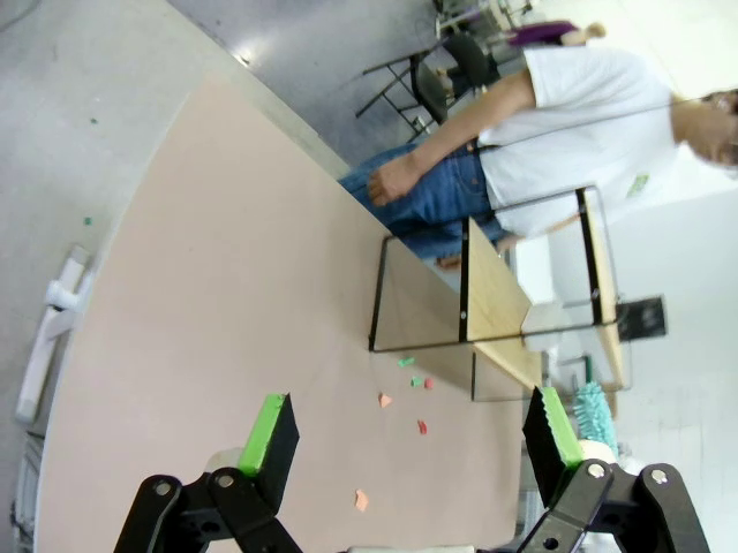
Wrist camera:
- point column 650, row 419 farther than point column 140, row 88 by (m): 1.29
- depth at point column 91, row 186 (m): 1.09
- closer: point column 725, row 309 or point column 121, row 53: point column 121, row 53
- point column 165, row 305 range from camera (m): 0.37
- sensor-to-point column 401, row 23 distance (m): 3.44
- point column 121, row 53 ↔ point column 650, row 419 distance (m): 3.85
